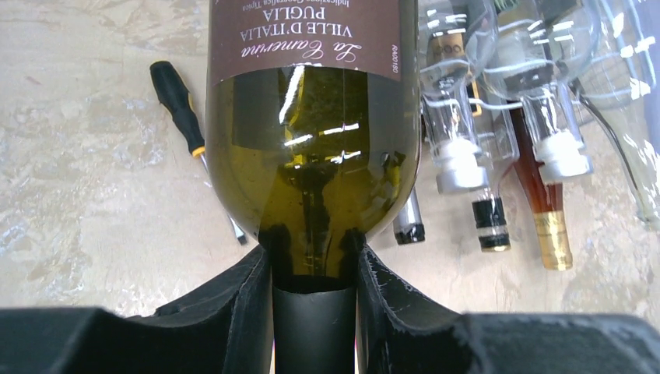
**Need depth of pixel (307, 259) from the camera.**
Roughly 0.102m

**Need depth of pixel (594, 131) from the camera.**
Roughly 0.467m

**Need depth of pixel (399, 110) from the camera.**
Roughly 0.098m

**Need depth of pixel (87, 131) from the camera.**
Roughly 0.326m

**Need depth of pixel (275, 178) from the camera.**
Roughly 0.090m

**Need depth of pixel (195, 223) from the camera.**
Roughly 0.330m

